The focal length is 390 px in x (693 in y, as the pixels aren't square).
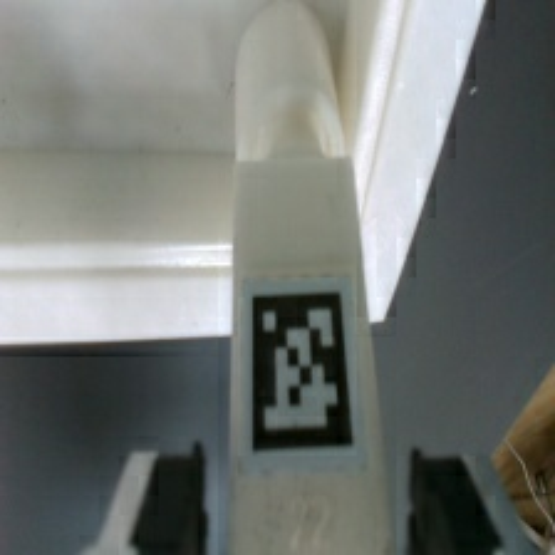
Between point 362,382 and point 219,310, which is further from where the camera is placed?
point 219,310

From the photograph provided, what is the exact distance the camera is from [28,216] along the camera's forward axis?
12.3 centimetres

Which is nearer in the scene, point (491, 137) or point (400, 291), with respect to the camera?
point (491, 137)

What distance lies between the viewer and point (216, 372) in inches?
8.47

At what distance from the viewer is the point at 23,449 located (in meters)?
0.229

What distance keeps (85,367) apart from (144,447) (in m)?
0.055

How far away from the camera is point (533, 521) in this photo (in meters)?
2.189

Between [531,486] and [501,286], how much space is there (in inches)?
94.35

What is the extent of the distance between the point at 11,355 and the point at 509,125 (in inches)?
9.15

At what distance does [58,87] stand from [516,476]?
2.461 meters

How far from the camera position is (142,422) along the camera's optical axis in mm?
229

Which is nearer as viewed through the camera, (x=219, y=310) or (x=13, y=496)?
(x=219, y=310)

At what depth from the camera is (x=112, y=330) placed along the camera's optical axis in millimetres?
140

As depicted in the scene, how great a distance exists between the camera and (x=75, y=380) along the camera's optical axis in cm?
20.4

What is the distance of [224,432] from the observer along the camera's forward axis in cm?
24.4

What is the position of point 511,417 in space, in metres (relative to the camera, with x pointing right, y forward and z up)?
(0.163, 0.279, -0.058)

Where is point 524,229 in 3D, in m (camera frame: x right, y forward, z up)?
(0.117, 0.190, 0.012)

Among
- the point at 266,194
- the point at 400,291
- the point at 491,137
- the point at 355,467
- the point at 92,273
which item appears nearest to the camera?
the point at 355,467

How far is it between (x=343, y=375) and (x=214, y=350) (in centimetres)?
14.3

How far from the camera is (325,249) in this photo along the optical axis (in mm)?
80

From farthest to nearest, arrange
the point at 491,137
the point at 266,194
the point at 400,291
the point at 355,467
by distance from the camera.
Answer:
the point at 400,291 > the point at 491,137 > the point at 266,194 > the point at 355,467

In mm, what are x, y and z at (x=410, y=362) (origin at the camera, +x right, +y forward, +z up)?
(76, 232, -30)

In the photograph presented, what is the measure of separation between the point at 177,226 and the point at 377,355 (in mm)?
135
